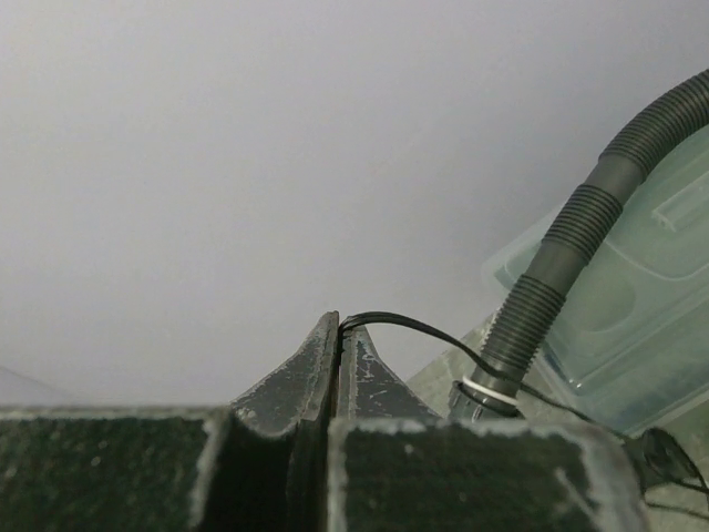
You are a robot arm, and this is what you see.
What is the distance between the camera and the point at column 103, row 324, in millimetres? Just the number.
580
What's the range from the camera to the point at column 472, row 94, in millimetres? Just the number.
544
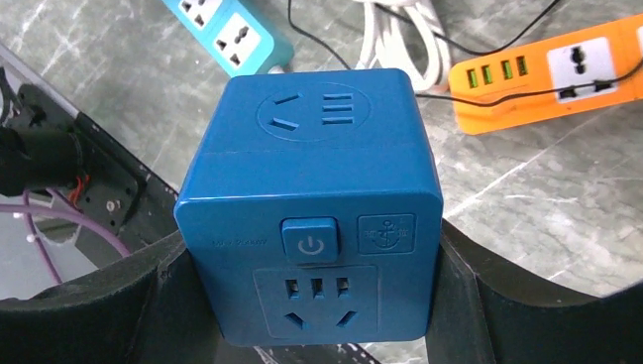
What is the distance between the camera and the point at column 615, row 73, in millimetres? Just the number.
242
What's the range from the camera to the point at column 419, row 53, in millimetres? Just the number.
317
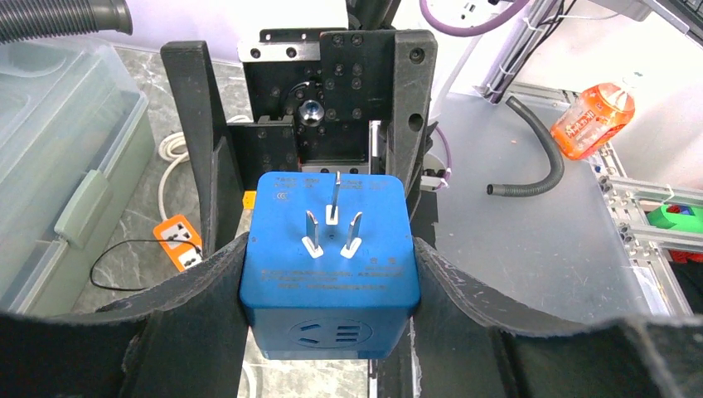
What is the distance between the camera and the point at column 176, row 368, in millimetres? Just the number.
73
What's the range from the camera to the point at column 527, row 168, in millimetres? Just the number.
757
